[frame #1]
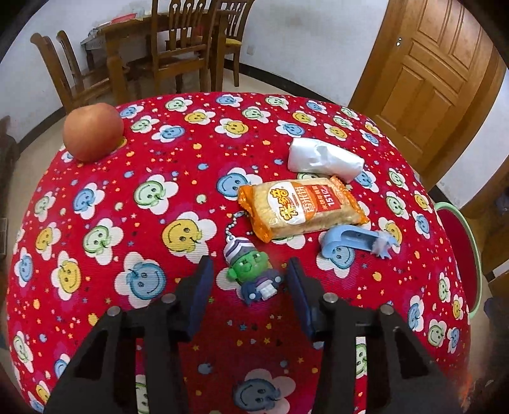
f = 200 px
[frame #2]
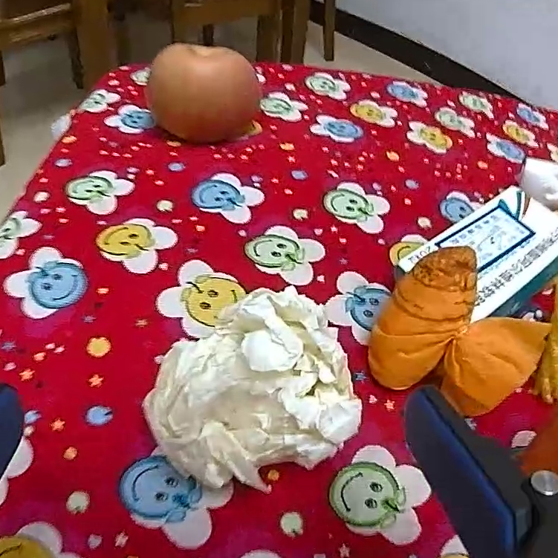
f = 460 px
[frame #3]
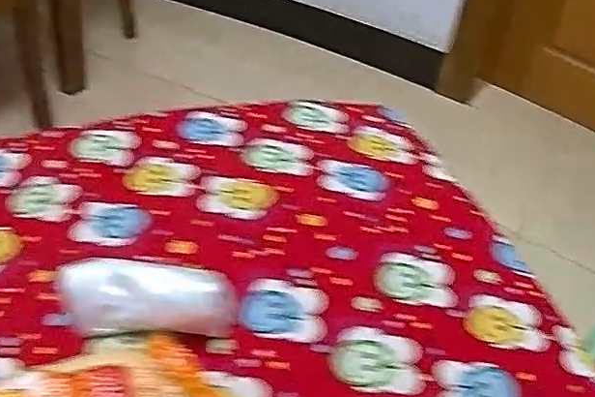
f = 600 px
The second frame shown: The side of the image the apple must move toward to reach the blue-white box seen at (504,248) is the right.
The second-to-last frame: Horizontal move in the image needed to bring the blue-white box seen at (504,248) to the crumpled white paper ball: left.
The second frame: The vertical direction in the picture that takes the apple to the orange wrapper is down.
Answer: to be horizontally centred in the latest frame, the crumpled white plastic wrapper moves right.
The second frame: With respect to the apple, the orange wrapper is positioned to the right in the frame.
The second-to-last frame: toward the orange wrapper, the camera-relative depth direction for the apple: closer
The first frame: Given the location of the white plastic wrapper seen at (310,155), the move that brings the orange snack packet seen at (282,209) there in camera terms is 3.2 centimetres right, 4.8 centimetres up and 3.6 centimetres forward.
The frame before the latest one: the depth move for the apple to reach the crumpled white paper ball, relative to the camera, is closer
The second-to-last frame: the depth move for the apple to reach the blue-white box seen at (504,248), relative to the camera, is closer
